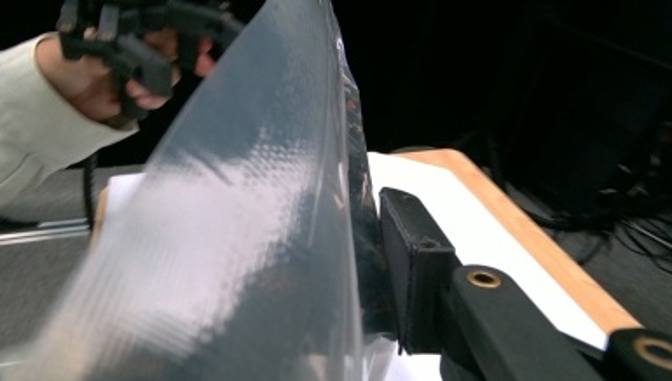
1. What's the depth of the spot at (587,212) in this frame?
5.1 feet
2. I'm trying to figure out if the spot at (46,51) or the spot at (613,109) is closer to the camera. Which?
the spot at (46,51)
3. From the camera, how far is the spot at (9,226)?
4.1 feet
